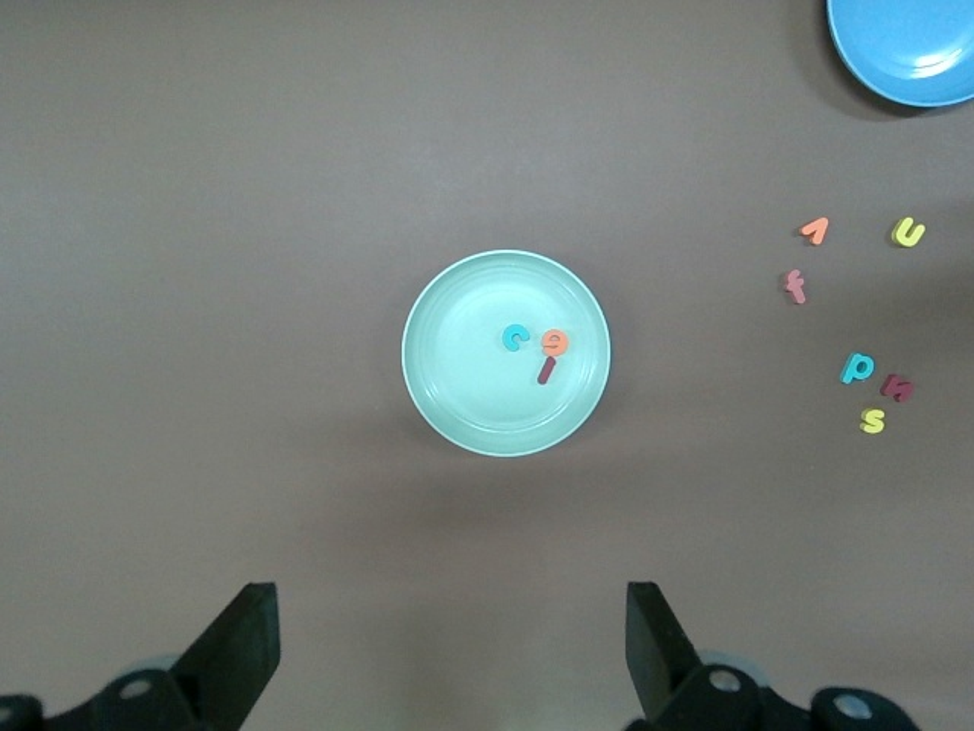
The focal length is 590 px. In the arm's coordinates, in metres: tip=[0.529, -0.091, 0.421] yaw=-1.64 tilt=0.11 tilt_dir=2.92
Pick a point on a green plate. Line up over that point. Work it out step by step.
Green plate: at (475, 379)
Going straight down, the gripper lands at: (488, 352)
Gap right in the picture ≈ -0.013 m
Gap up in the picture ≈ -0.027 m
Picture right, in the arm's axes = (cos(yaw), sin(yaw)) = (cos(-1.64), sin(-1.64)) = (-0.069, -0.998)
Picture up, in the arm's axes = (-sin(yaw), cos(yaw)) = (0.998, -0.069)
Move = gap right * picture right + gap up * picture up = -0.013 * (-0.069, -0.998) + (-0.027) * (0.998, -0.069) = (-0.026, 0.015) m
Goal = tip + move = (0.529, -0.091) + (-0.026, 0.015) = (0.503, -0.076) m
Length of the move = sqrt((-0.026)^2 + 0.015^2) = 0.030 m
Lined up before the move (within 0.02 m)? 0.030 >= 0.02, so no
